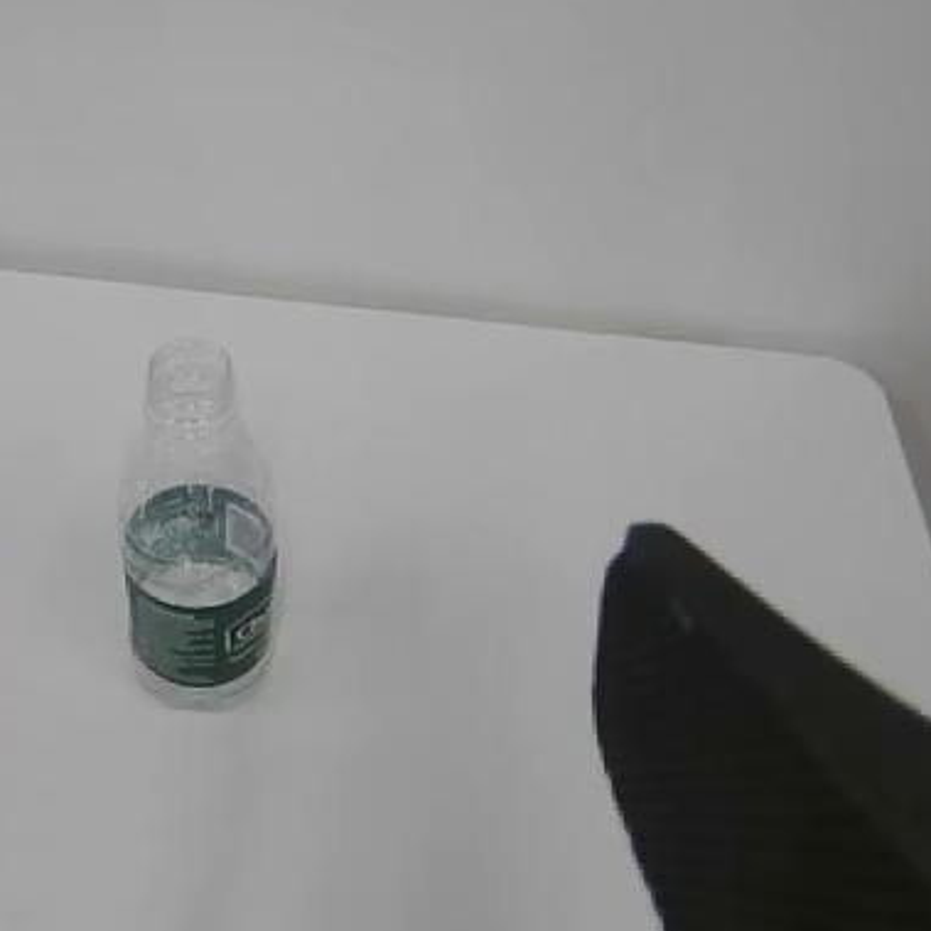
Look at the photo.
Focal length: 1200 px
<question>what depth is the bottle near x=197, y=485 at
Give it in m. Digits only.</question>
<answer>0.422</answer>
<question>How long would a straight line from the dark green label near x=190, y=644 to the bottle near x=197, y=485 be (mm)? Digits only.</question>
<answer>78</answer>
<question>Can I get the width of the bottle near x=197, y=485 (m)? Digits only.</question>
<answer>0.054</answer>
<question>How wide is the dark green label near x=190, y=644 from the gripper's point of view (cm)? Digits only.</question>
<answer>5.5</answer>
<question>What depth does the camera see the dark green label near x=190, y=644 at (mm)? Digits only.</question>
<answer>463</answer>
